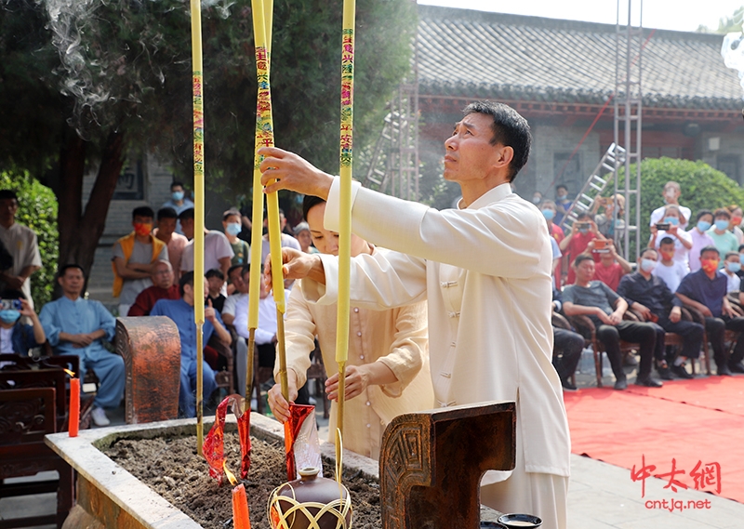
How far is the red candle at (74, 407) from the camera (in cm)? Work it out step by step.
Endpoints: (75, 377), (73, 437)
Actual span ≈ 23.8 cm
Apparent span = √((75 - 73)² + (437 - 377)²) = 60 px
Focal length ≈ 790 px
Distance = focal length · actual span / apparent span = 790 · 23.8 / 60 = 313.4 cm
